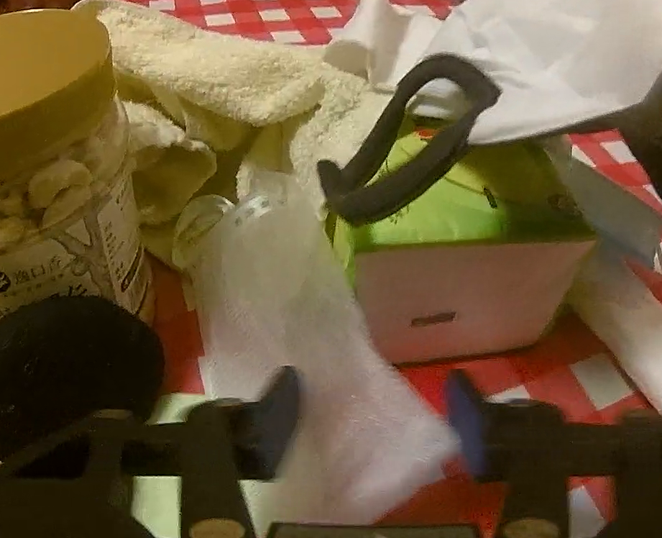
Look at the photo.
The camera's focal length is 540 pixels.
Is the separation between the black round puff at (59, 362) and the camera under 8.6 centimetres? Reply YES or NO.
NO
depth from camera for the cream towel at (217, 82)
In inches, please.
8.9 inches
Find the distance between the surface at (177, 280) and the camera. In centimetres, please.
25.6 centimetres
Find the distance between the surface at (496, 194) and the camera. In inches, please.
7.4 inches
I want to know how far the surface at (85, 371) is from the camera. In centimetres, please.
17.1 centimetres
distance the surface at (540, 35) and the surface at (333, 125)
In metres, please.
0.090 metres
